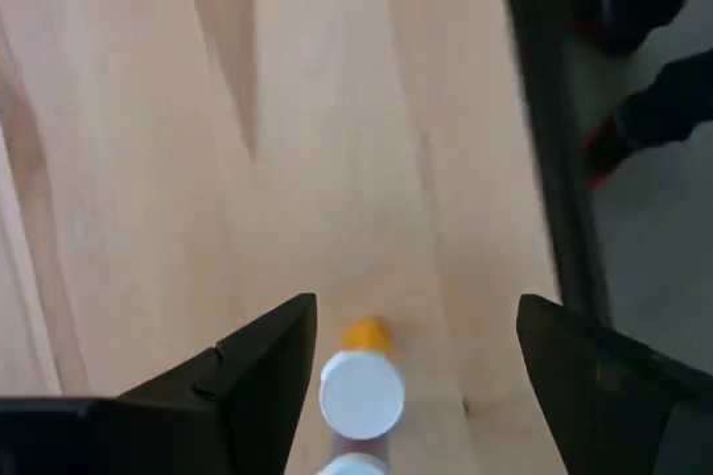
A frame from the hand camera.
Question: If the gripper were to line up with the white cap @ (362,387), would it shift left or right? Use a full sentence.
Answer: In this image, the white cap @ (362,387) sits on the gripper's left.

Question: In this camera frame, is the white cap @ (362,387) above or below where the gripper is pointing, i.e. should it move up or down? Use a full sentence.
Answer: For the fingers to point right at the white cap @ (362,387), the wrist-cam view says move down.

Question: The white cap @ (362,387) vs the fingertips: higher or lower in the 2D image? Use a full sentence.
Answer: The white cap @ (362,387) is lower in the 2D image.

